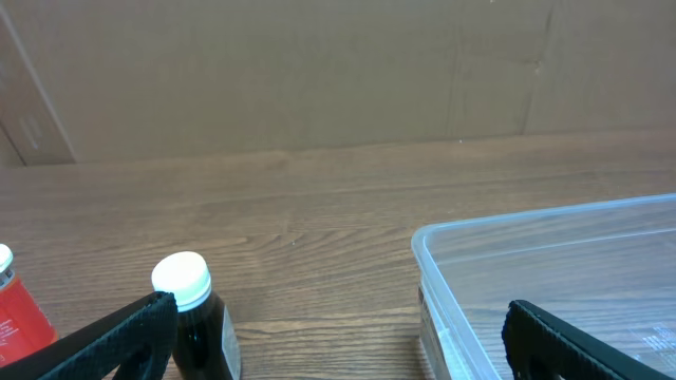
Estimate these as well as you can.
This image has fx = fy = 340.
If I crop the image to keep only what lies right of the gripper, will the white cap located at 182,278 still be in the crop?
no
Going by the picture, should the white cap located at 182,278 be shifted right or left to make it less off-centre?
right
